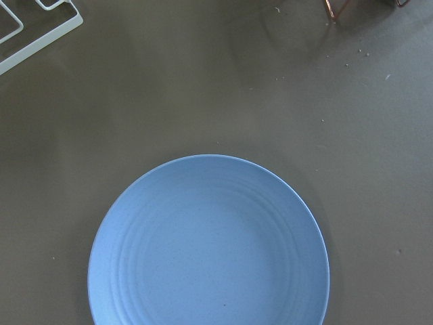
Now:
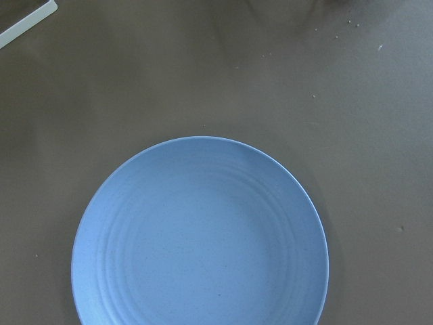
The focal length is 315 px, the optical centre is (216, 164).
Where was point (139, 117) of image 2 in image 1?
[157, 131]
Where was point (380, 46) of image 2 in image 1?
[388, 75]
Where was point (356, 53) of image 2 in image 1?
[365, 81]
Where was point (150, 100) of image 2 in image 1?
[168, 116]
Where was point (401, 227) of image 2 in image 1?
[398, 250]
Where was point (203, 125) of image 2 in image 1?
[217, 142]
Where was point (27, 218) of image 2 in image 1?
[46, 222]
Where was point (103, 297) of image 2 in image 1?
[115, 301]
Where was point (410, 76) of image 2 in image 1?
[415, 105]
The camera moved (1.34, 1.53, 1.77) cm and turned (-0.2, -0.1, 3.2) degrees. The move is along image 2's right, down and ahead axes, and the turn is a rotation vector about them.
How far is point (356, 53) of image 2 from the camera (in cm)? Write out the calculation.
Same point in image 1: (365, 81)
Lens distortion: small
Without the rotation = (365, 81) rotated by (0.2, 0.1, -3.2) degrees = (361, 72)
Shift in y = 72 − 53 = 19 px
Pixels from centre = 72 − 164 = -92 px
Depth = (focal length × move down − pixels from centre × move ahead) ÷ shift = (315 × 1.53 − (-92) × 1.77) ÷ 19 = (481.95 − (-162.84)) ÷ 19 = 644.79 ÷ 19 = 33.9 cm
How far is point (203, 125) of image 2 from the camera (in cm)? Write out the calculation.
Same point in image 1: (217, 142)
Lens distortion: small
Without the rotation = (217, 142) rotated by (0.2, 0.1, -3.2) degrees = (216, 141)
Shift in y = 141 − 125 = 16 px
Pixels from centre = 141 − 164 = -23 px
Depth = (focal length × move down − pixels from centre × move ahead) ÷ shift = (315 × 1.53 − (-23) × 1.77) ÷ 16 = (481.95 − (-40.71)) ÷ 16 = 522.66 ÷ 16 = 32.7 cm
